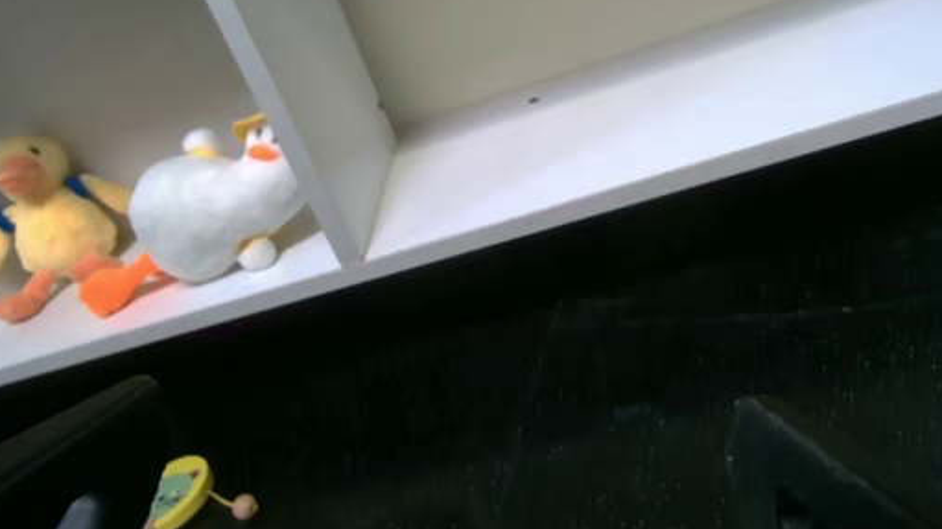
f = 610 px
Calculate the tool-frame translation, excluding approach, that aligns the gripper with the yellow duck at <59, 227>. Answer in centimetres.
left by 28.6 and down by 14.0
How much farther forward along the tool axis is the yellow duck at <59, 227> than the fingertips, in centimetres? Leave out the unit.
28.9
